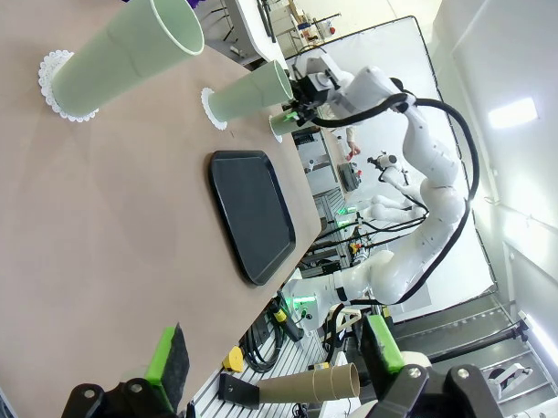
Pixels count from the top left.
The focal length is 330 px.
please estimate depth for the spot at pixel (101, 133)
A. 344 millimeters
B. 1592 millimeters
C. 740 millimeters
A
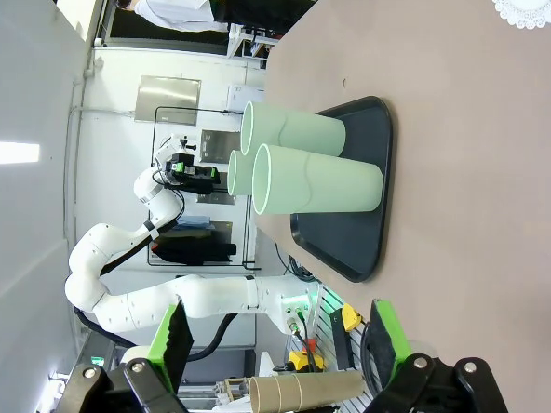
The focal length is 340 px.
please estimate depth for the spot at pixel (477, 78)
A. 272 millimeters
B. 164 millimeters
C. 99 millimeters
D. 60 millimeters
A
